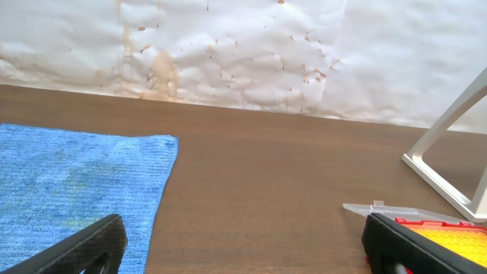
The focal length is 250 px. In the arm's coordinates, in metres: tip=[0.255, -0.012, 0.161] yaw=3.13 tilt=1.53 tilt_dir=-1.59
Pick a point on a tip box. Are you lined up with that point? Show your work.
Tip box: pixel (446, 234)
Where the gripper would land if lowered vertically: below the image
Offset right in the image: about 0.239 m
Offset up in the image: about 0.129 m
Image right, in the arm's axes = (cos(yaw), sin(yaw)) = (cos(3.13), sin(3.13)) = (-1.000, 0.012)
Image up, in the arm's axes = (-sin(yaw), cos(yaw)) = (-0.012, -1.000)
Move = offset right * image right + offset up * image up = 0.239 * (-1.000, 0.012) + 0.129 * (-0.012, -1.000) = (-0.241, -0.126) m
New position = tip + move = (0.255, -0.012) + (-0.241, -0.126) = (0.014, -0.138) m
Distance to move = sqrt((-0.241)^2 + (-0.126)^2) = 0.272 m
Lined up (within 0.02 m)? 0.272 >= 0.02, so no
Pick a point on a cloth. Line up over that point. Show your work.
Cloth: pixel (76, 183)
Where the gripper would land if lowered vertically: below the image
Offset right in the image: about -0.206 m
Offset up in the image: about 0.178 m
Image right, in the arm's axes = (cos(yaw), sin(yaw)) = (cos(3.13), sin(3.13)) = (-1.000, 0.012)
Image up, in the arm's axes = (-sin(yaw), cos(yaw)) = (-0.012, -1.000)
Move = offset right * image right + offset up * image up = -0.206 * (-1.000, 0.012) + 0.178 * (-0.012, -1.000) = (0.204, -0.180) m
New position = tip + move = (0.255, -0.012) + (0.204, -0.180) = (0.459, -0.192) m
Distance to move = sqrt(0.204^2 + (-0.180)^2) = 0.272 m
Lined up before the move (within 0.02 m)? 0.272 >= 0.02, so no
